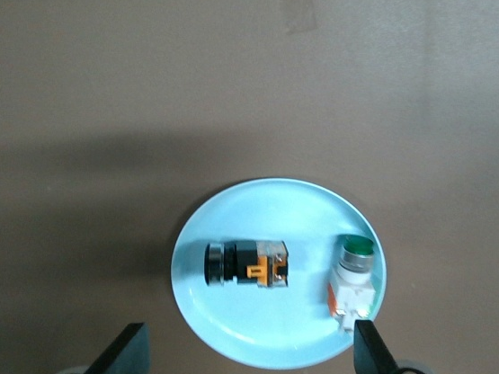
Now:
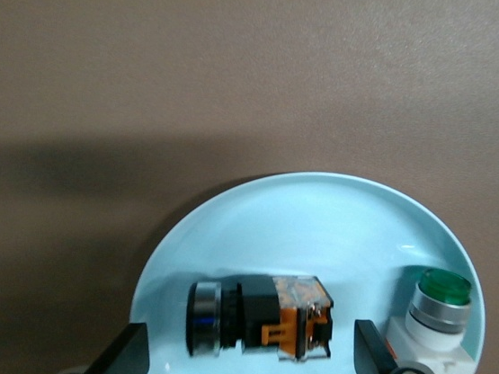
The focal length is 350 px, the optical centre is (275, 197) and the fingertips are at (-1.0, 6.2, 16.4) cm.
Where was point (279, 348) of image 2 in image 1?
[257, 280]
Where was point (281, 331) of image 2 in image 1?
[258, 270]
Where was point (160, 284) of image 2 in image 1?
[188, 245]
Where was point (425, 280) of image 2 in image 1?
[347, 243]
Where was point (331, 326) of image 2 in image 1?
[287, 267]
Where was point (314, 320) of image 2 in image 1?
[277, 264]
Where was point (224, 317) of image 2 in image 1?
[225, 262]
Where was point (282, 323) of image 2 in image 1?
[259, 265]
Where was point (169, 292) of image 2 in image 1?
[194, 249]
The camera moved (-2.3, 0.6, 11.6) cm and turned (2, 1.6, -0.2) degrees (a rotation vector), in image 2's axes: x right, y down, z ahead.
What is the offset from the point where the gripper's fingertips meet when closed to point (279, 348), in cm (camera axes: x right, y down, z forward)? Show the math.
Same point in image 1: (257, 280)
Lens distortion: small
With the camera's turn undone = (257, 280) rotated by (-2, -1.6, 0.2) degrees = (247, 293)
Disparity in y = 293 - 348 = -55 px
Pixels from centre = 293 - 197 = 96 px
Depth = (focal length · move down - pixels from centre · move ahead) / disparity = (350 · 0.6 - 96 · 11.6) / (-55) = (210 - 1113.6) / (-55) = -903.6 / (-55) = 16.4 cm
Right of the camera = (x - centre x) · depth / focal length = (279 - 275) · 16.4 / 350 = 0.2 cm
Down from the camera = (y - centre y) · depth / focal length = (348 - 197) · 16.4 / 350 = 7.1 cm
From the fingertips = (right, down, depth) - fingertips = (0.2, 7.1, 16.4) - (-1.0, 6.2, 16.4) = (1.2, 0.9, 0.0) cm
Between the fingers? yes
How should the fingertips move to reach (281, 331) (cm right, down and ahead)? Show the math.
Same point in image 1: (258, 270)
Lens distortion: small
With the camera's turn undone = (258, 270) rotated by (-2, -1.6, 0.2) degrees = (248, 283)
Disparity in y = 283 - 331 = -48 px
Pixels from centre = 283 - 197 = 86 px
Depth = (focal length · move down - pixels from centre · move ahead) / disparity = (350 · 0.6 - 86 · 11.6) / (-48) = (210 - 997.6) / (-48) = -787.6 / (-48) = 16.4 cm
Right of the camera = (x - centre x) · depth / focal length = (281 - 275) · 16.4 / 350 = 0.3 cm
Down from the camera = (y - centre y) · depth / focal length = (331 - 197) · 16.4 / 350 = 6.3 cm
From the fingertips = (right, down, depth) - fingertips = (0.3, 6.3, 16.4) - (-1.0, 6.2, 16.4) = (1.3, 0.1, 0.0) cm
Between the fingers? yes
